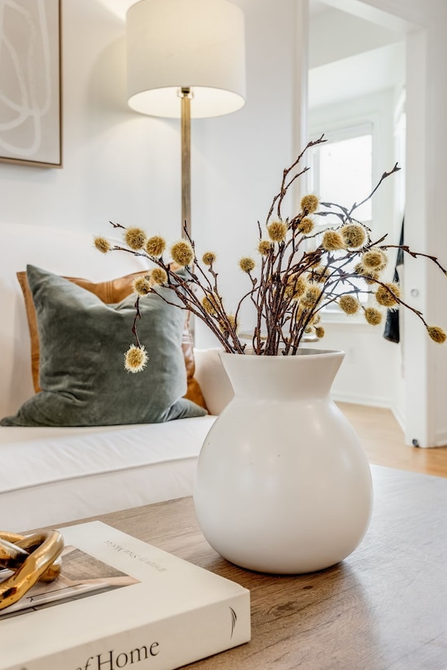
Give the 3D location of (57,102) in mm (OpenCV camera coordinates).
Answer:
(-567, -796, 2364)

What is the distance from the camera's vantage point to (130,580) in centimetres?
70

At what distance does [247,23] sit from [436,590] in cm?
269

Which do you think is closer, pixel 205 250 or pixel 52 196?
pixel 52 196

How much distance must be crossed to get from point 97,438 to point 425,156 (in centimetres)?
283

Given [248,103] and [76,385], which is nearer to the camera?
[76,385]

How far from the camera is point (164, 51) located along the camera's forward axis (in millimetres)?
2262

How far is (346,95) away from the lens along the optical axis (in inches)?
212

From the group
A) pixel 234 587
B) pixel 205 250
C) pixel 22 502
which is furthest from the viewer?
pixel 205 250

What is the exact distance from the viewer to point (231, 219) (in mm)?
2961

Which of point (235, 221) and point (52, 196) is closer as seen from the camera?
point (52, 196)

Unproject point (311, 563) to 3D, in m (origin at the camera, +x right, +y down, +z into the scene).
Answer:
(0.10, 0.26, 0.81)

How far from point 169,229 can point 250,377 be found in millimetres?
1968

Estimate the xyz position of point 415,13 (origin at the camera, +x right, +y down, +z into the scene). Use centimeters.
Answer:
(103, -173, 367)

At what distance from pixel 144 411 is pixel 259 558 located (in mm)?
1040

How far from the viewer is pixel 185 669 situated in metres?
0.62

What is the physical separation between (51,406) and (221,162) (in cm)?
152

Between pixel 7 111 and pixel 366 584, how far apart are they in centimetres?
196

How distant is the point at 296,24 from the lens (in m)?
3.10

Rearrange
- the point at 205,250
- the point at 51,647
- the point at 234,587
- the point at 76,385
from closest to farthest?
the point at 51,647
the point at 234,587
the point at 76,385
the point at 205,250

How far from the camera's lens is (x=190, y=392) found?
210 centimetres

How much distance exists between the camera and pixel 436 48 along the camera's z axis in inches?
150

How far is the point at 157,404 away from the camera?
71.8 inches
